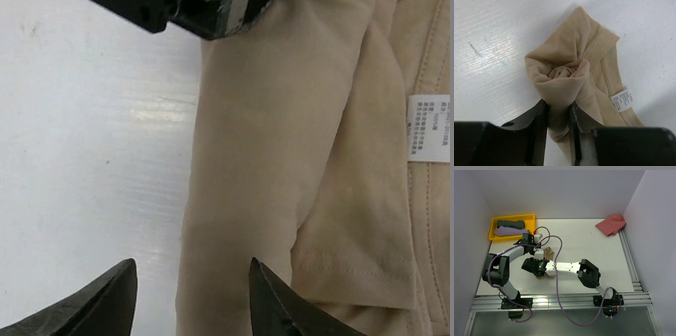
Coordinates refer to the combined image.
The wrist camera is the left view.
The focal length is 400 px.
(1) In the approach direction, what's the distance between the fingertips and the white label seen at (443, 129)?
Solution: 7.4 cm.
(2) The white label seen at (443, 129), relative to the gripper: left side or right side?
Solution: Right.
